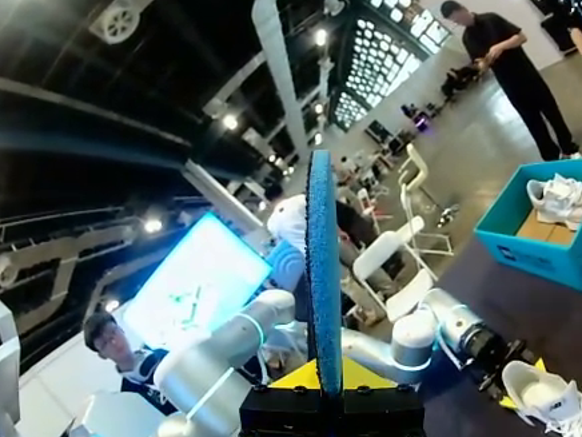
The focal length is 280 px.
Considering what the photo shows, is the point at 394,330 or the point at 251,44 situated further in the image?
the point at 251,44

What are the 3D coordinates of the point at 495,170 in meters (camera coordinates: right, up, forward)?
(2.362, 0.657, 2.639)

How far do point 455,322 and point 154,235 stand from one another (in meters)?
6.500

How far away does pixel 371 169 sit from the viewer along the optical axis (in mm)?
6762

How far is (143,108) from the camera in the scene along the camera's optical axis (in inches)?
166.51

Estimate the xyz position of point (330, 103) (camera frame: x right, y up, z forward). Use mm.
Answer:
(972, 3157, 7179)

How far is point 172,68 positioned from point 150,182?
2.474 meters

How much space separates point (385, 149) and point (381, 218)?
2543 millimetres

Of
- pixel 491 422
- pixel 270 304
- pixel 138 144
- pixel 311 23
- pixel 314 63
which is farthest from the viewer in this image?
pixel 314 63

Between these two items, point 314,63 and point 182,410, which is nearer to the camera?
point 182,410

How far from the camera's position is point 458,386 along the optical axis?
1.577ft

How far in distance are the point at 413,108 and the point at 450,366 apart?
7195mm

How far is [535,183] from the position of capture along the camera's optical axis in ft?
1.868

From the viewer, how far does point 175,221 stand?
6.289m

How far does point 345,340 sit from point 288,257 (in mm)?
2747

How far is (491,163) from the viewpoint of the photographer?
9.290 ft

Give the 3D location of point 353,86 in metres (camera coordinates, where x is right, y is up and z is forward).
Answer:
(1.535, 3.624, 6.890)

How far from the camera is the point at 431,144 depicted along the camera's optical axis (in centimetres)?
557.9

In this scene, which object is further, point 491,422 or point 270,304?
point 270,304

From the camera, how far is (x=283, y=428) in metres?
0.069

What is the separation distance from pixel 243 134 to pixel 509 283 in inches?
270.38

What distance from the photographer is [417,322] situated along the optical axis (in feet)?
1.777

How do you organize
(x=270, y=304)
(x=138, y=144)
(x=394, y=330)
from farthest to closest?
1. (x=138, y=144)
2. (x=270, y=304)
3. (x=394, y=330)
